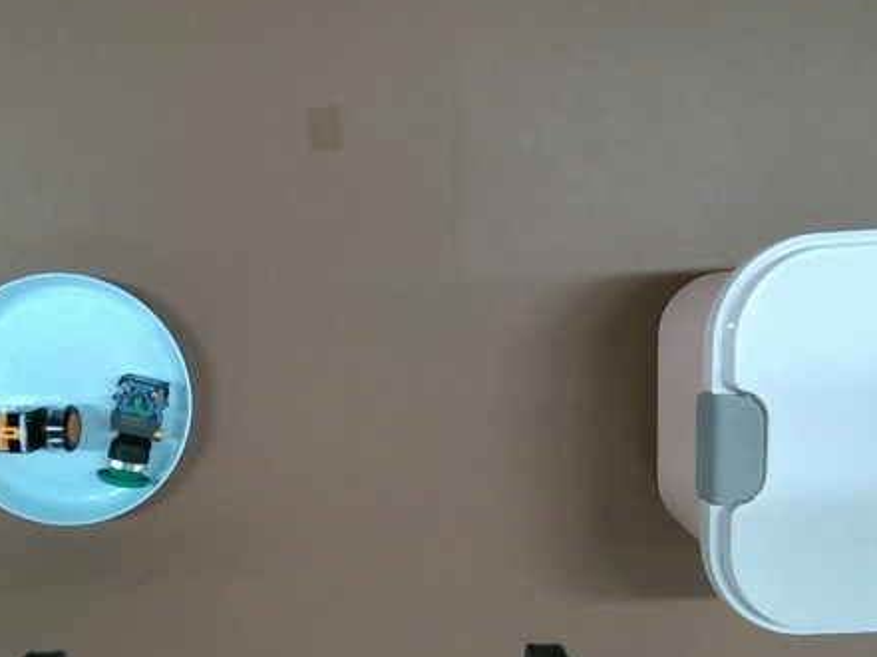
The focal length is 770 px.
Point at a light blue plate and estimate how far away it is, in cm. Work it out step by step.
Location: (54, 337)
Edge pixels: (63, 273), (63, 524)
Size in pixels = 524 - 273 = 251 px
Actual size: about 18.3 cm
Distance = focal length * actual size / size in pixels = 770 * 18.3 / 251 = 56.1 cm
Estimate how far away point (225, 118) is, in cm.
54.9
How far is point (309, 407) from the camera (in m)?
0.576
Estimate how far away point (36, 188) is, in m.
0.551
